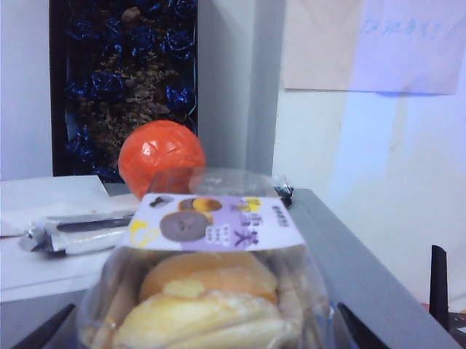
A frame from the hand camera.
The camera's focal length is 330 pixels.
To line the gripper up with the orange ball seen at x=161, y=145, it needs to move 6 cm to the left.
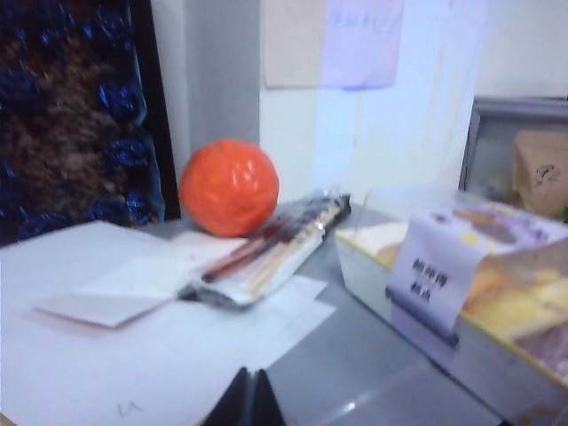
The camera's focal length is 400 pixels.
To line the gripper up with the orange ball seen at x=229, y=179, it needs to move 4 cm to the left.
